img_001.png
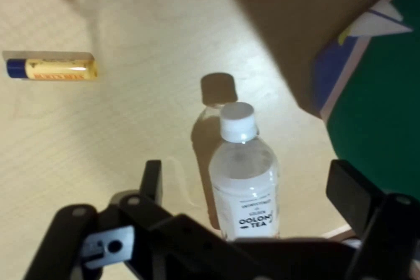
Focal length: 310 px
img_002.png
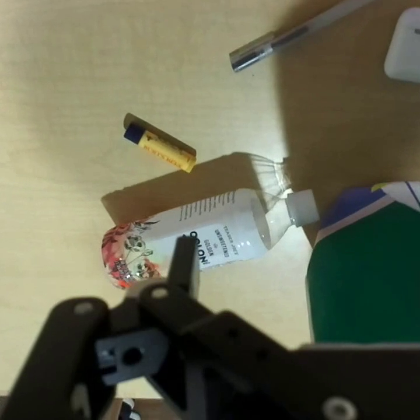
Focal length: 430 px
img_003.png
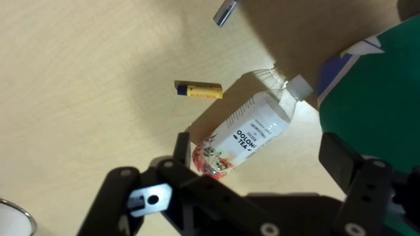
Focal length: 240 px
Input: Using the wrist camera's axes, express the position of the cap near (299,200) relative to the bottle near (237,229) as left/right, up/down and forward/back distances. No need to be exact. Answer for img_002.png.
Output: right 60mm, up 26mm and forward 36mm
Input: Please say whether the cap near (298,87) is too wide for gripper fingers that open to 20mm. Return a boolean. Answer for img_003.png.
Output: true
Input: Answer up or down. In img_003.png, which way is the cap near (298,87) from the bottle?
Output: up
